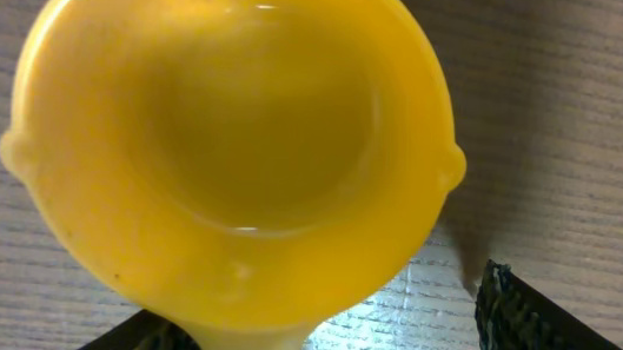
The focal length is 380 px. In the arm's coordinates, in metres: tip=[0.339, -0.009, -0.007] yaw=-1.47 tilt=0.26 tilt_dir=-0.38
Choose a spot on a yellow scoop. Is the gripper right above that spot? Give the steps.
Yellow scoop: pixel (232, 154)
Going straight down, the gripper lands at: (351, 281)
Error right in the image ≈ -0.027 m
Error up in the image ≈ 0.035 m
Image right, in the arm's axes = (cos(yaw), sin(yaw)) = (cos(-1.47), sin(-1.47)) = (0.101, -0.995)
Image up, in the arm's axes = (-sin(yaw), cos(yaw)) = (0.995, 0.101)
Move = error right · image right + error up · image up = -0.027 · (0.101, -0.995) + 0.035 · (0.995, 0.101) = (0.032, 0.030) m
Goal = tip + move = (0.339, -0.009) + (0.032, 0.030) = (0.371, 0.021) m
Distance to move = √(0.032² + 0.030²) = 0.044 m
Lined up (within 0.02 m)? 0.044 ≥ 0.02, so no
